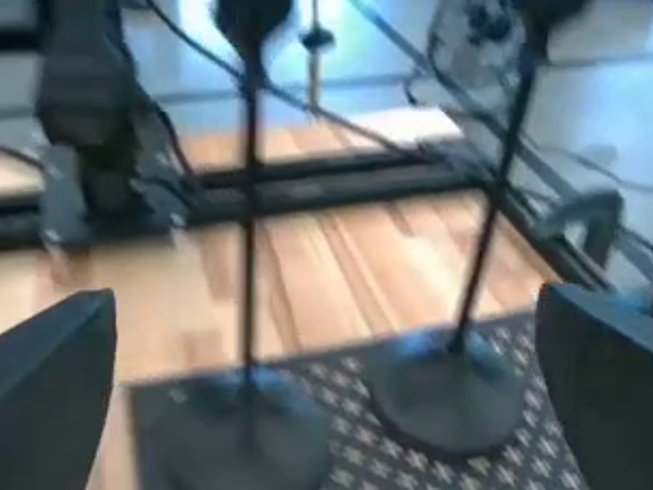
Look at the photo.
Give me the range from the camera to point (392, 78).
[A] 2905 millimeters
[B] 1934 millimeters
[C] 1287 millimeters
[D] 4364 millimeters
[A]
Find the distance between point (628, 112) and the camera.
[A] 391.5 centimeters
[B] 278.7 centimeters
[B]
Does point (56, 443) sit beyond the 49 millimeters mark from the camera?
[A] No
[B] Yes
[B]
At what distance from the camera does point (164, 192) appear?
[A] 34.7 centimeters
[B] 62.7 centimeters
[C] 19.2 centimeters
[B]
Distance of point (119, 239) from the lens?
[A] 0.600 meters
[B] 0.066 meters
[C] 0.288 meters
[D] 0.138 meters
[A]
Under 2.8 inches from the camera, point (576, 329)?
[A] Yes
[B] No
[B]
